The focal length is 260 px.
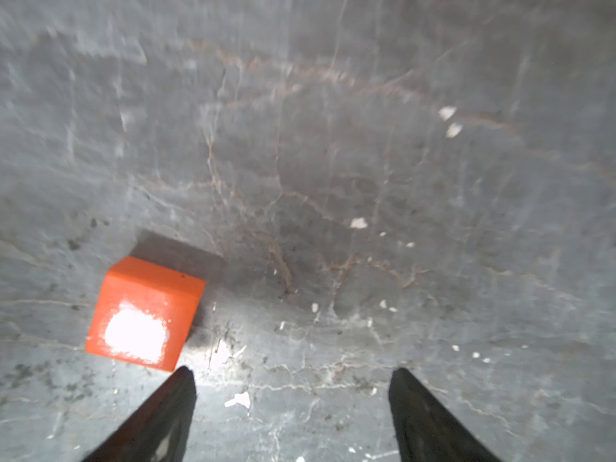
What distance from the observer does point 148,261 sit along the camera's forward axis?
0.09 m

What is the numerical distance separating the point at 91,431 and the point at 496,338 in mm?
189

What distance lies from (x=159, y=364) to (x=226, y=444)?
2.31 inches

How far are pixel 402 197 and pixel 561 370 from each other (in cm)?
13.8

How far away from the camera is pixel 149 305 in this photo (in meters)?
0.08

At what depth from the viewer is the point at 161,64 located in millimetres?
82

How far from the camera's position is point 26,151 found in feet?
0.26

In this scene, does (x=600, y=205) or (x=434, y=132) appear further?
(x=600, y=205)

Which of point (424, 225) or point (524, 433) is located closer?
point (424, 225)

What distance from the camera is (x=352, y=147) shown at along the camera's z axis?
10.0 cm

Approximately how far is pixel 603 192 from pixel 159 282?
0.649ft

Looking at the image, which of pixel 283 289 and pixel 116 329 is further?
pixel 283 289

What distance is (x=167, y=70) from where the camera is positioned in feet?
0.27

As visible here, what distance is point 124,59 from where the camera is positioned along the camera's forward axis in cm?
8.0

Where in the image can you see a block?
[145, 312]

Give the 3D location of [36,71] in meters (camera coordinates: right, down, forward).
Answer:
(-0.084, -0.046, 0.076)

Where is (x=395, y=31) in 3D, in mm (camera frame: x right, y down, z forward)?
(31, -67, 95)

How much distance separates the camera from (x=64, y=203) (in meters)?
0.08
